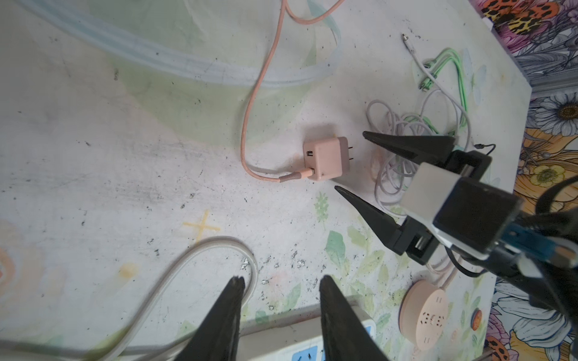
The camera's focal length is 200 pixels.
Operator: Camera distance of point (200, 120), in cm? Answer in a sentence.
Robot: The estimated depth of point (200, 120) from the camera is 18.2 centimeters.
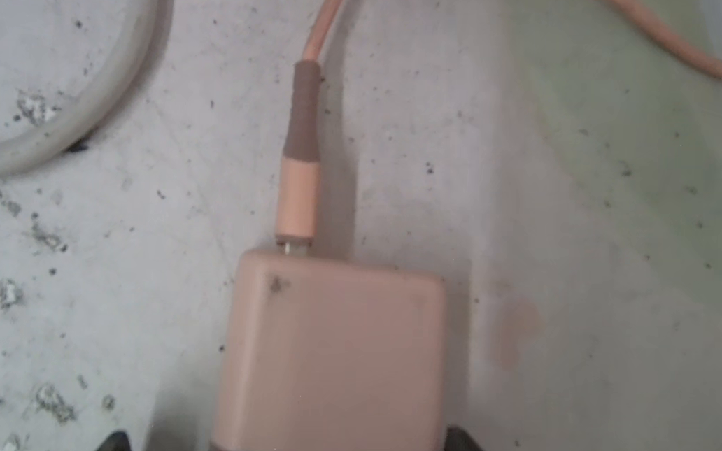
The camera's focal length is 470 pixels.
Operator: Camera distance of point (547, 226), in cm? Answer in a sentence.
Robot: The estimated depth of point (547, 226) from the camera is 12.5 centimeters.
